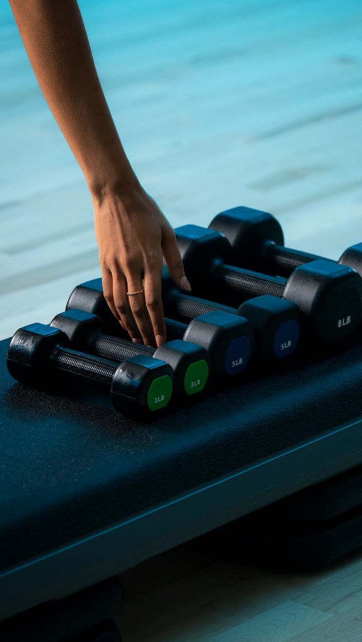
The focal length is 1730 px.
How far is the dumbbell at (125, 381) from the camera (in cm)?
189.3
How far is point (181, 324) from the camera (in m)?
1.909
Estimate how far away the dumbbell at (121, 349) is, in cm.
192.9
